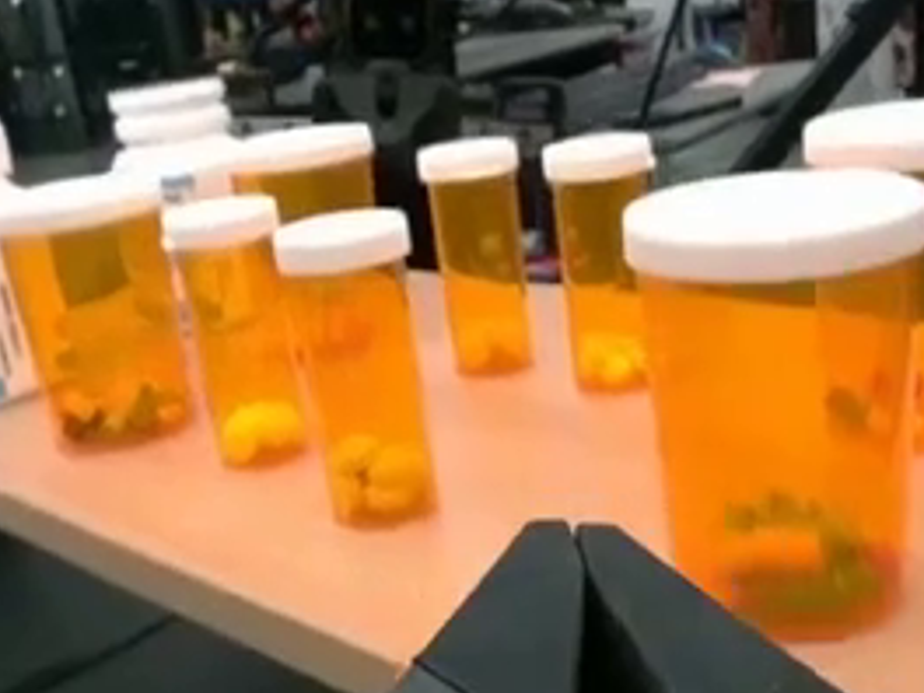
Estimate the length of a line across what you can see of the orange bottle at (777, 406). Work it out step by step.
True size ≈ 3.8 cm
Edge pixels: (656, 406), (908, 406)
Size in the image = 908 − 656 = 252 px
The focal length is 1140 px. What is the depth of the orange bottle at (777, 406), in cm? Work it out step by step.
Depth = focal length × true size ÷ size in the image = 1140 × 3.8 ÷ 252 = 17.2 cm
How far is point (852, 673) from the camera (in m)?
0.169
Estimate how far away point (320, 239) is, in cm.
21.9
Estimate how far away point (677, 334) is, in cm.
16.7
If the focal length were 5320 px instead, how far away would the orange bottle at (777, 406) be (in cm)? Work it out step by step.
Depth = focal length × true size ÷ size in the image = 5320 × 3.8 ÷ 252 = 80.2 cm
